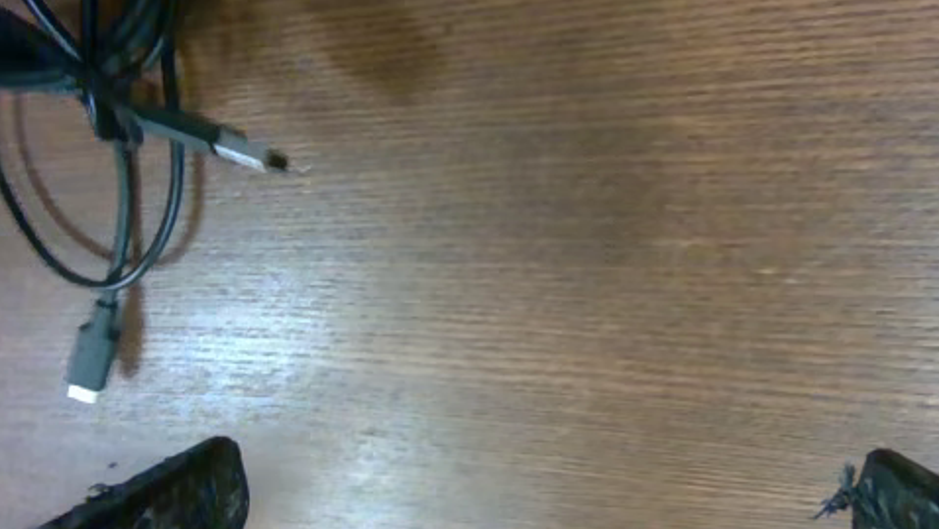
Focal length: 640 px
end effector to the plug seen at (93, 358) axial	11.7 centimetres
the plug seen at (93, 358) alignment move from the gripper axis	left by 16.8 centimetres, down by 6.2 centimetres
